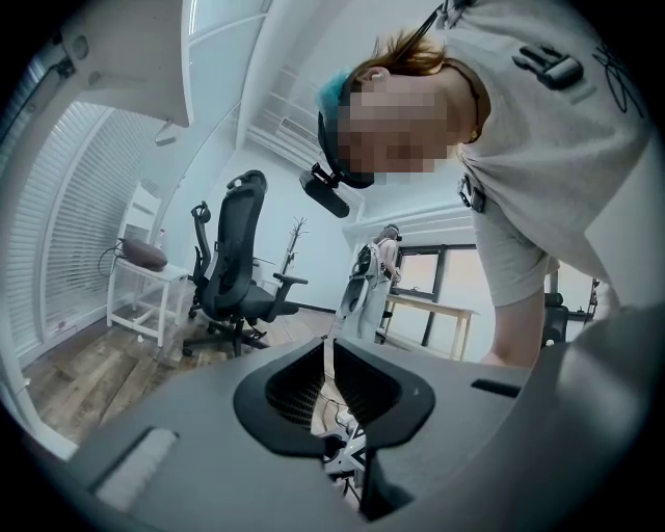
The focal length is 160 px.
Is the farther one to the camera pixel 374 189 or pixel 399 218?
pixel 374 189

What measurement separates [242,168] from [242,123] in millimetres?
858

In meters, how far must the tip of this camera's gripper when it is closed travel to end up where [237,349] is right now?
1.032

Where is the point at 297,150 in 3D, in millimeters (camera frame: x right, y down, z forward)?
(-629, -2058, 2601)

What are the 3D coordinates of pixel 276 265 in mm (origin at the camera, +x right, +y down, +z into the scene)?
(-1027, 122, 2897)

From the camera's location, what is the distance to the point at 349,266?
3.893 m

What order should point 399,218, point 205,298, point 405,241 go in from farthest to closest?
point 405,241 → point 399,218 → point 205,298

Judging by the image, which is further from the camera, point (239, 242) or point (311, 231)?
point (311, 231)

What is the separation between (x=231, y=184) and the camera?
0.746 meters

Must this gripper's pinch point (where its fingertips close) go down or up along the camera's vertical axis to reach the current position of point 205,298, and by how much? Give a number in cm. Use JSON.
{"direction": "down", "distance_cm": 14.4}

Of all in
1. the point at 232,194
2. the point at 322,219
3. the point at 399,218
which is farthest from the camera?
the point at 322,219

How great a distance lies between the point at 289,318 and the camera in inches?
88.81

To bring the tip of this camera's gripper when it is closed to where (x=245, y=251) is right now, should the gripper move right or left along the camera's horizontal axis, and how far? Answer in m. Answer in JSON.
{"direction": "left", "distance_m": 0.417}

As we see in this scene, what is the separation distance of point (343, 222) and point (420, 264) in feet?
6.560

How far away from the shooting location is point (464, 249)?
2149 millimetres

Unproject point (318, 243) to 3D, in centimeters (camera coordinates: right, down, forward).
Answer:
(-27.4, -33.6, 339.3)

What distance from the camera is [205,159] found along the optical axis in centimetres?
135.1

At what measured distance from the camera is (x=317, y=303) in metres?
3.359

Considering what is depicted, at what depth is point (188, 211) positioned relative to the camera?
1525mm

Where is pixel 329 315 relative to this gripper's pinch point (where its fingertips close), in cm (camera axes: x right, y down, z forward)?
(-3.5, 118.0, 322.0)

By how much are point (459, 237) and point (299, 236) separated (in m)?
2.902

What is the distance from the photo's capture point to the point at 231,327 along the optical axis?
3.253 ft

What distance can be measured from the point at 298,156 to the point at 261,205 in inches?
106.93

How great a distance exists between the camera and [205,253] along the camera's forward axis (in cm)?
115.0

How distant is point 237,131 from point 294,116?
4.065ft

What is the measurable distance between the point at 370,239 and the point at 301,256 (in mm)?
1669

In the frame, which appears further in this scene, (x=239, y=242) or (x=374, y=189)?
(x=374, y=189)
